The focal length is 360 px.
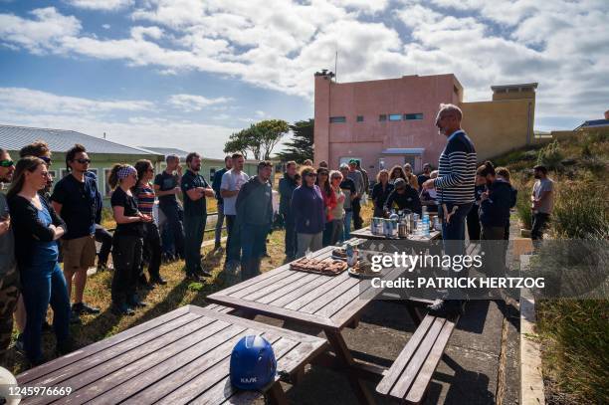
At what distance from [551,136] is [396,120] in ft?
39.6

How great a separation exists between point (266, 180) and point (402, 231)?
7.13 feet

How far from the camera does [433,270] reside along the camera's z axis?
5.60 meters

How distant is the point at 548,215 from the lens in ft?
21.7

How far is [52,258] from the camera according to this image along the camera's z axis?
3.16 m

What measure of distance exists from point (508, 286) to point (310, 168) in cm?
342

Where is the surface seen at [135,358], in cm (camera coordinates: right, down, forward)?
(-92, 85, 198)

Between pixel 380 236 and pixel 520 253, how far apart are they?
3.47 meters

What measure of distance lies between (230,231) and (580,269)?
5027 mm

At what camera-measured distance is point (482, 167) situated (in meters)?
6.21

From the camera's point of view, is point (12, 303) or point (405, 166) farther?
point (405, 166)

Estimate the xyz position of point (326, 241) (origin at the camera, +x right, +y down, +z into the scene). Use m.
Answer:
(0.44, 0.76, 7.17)

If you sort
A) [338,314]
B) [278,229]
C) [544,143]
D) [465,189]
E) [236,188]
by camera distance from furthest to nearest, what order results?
[544,143], [278,229], [236,188], [465,189], [338,314]

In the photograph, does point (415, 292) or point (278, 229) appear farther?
point (278, 229)

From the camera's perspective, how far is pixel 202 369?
190 centimetres

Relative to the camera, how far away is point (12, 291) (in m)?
2.80

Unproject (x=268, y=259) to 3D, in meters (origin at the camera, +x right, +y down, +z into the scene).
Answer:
(-0.70, 1.10, 7.07)

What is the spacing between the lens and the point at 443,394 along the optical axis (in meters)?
3.02

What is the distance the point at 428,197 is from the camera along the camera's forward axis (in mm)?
8711

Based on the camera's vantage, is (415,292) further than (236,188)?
No

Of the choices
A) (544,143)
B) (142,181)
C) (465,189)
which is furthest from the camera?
(544,143)

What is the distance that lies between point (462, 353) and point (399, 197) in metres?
3.28

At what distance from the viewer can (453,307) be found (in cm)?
325
